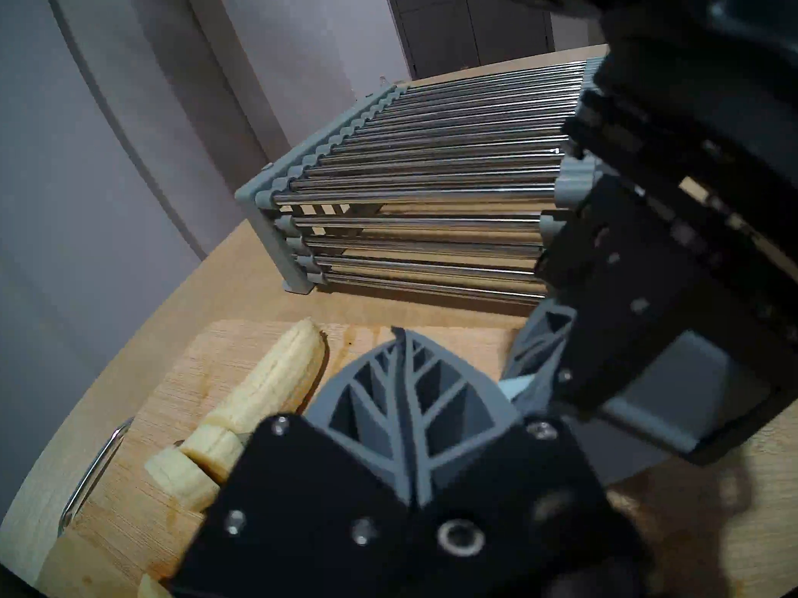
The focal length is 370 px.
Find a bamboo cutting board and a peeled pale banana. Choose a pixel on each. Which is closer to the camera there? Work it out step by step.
Bamboo cutting board: at (129, 530), depth ≈ 13.6 cm
Peeled pale banana: at (279, 382), depth ≈ 16.7 cm
Depths: 13.6 < 16.7
Closer to the camera: bamboo cutting board
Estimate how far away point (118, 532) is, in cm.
13.5
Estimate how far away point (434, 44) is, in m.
3.877
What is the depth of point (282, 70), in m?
1.877
